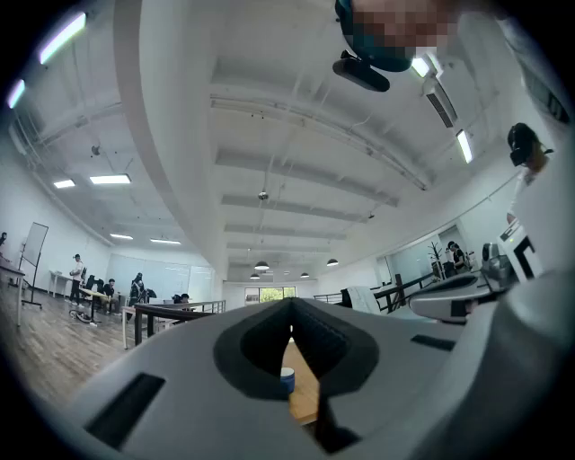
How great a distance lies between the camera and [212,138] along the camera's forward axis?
2048mm

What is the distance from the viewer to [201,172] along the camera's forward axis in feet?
6.76

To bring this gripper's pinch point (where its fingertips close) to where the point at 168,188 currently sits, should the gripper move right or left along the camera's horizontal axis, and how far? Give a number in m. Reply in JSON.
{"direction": "left", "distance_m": 1.306}

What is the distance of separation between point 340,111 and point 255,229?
4.73 metres

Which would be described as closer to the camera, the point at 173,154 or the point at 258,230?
the point at 173,154

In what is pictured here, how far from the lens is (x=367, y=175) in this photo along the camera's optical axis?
10.461 feet

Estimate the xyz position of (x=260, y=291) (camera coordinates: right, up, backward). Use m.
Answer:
(-1.373, -3.029, -6.293)

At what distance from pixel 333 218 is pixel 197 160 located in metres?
4.56

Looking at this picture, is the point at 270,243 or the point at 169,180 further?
the point at 270,243

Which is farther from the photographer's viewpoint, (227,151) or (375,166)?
(375,166)

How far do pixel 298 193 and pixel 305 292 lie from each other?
5.02 m

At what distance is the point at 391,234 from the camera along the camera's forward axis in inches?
192.45

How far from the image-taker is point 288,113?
1671 millimetres

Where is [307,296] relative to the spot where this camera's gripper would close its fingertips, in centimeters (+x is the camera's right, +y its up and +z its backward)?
(94.5, -327.3, -631.4)

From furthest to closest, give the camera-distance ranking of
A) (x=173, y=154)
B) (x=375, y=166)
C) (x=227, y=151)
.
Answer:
(x=375, y=166), (x=227, y=151), (x=173, y=154)

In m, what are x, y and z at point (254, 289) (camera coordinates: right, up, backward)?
(-1.677, -2.929, -6.253)

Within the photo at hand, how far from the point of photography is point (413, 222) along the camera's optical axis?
4.17 m

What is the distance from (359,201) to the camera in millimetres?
4286

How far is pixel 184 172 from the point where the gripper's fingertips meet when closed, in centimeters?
201.9

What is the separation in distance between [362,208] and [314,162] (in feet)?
9.69

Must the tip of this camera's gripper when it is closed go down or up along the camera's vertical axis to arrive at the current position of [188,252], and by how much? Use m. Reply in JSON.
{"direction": "down", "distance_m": 0.923}

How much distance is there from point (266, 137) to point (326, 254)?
246.00 inches

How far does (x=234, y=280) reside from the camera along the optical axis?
248.51 inches

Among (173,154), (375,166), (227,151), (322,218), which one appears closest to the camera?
(173,154)

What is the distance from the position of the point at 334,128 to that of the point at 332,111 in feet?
0.88

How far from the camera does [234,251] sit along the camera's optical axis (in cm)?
645.4

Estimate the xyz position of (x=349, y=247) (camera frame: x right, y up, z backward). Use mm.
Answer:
(3000, -858, -6406)
